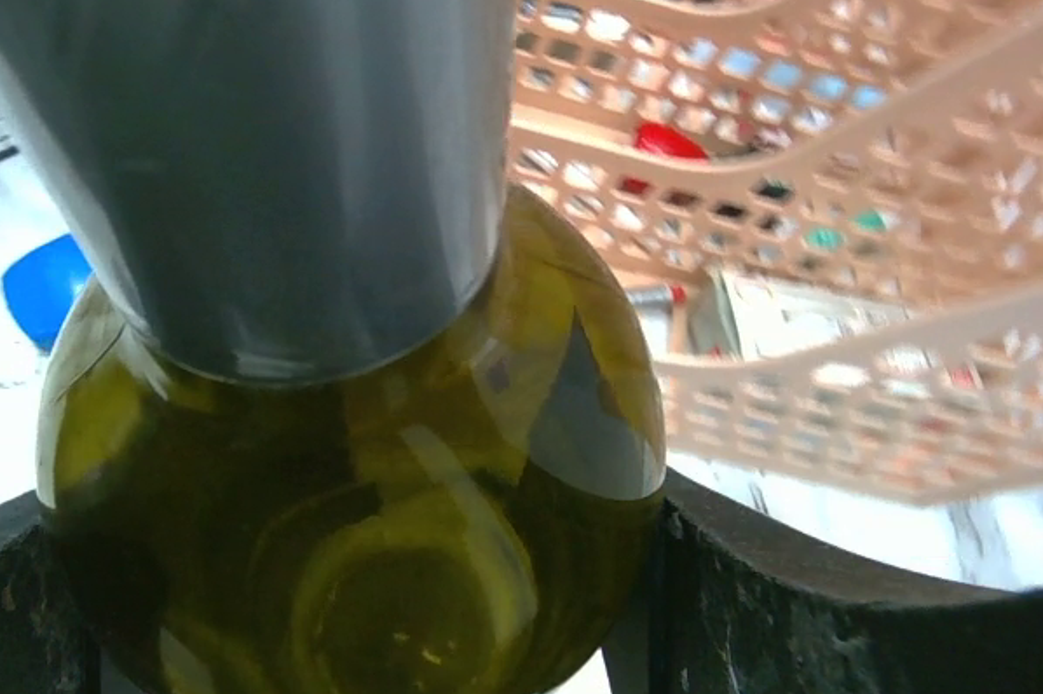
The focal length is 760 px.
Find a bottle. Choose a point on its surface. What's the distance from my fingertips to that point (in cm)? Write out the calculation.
Where the fingertips would meet: pixel (382, 434), depth ≈ 14.9 cm
Bottle: pixel (351, 438), depth ≈ 7.5 cm
Ahead = object depth - fingertip depth = 7.5 - 14.9 = -7.4 cm
Right of the fingertips ≈ 0.0 cm
Down from the fingertips ≈ -0.9 cm
Total distance = sqrt(ahead^2 + right^2 + down^2) = sqrt((-7.4)^2 + 0.0^2 + (-0.9)^2) = 7.5 cm
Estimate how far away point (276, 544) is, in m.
0.076
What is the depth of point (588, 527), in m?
0.084
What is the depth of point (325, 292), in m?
0.063
